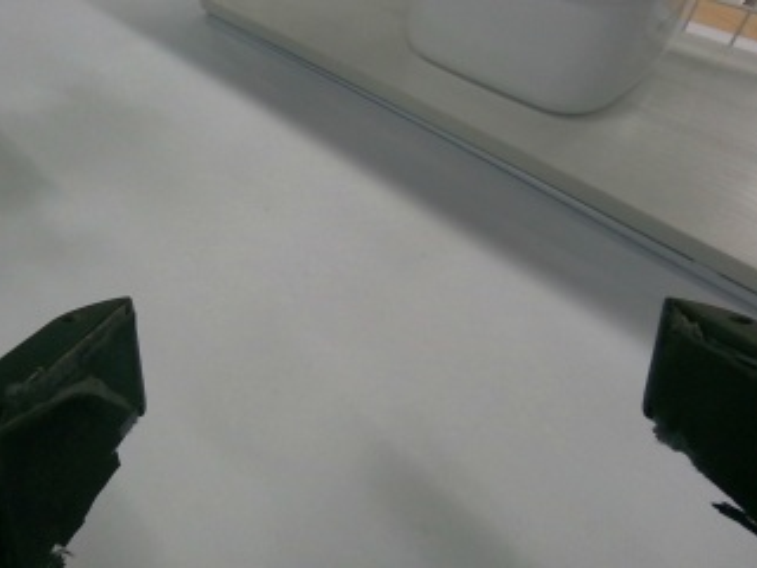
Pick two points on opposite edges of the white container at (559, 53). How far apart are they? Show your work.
Actual size ≈ 10.6 cm
Opposite edges: (426, 56), (656, 56)
Size in the image = 656 − 426 = 230 px
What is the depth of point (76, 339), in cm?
7.3
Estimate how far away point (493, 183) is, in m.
0.239
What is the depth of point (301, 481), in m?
0.160
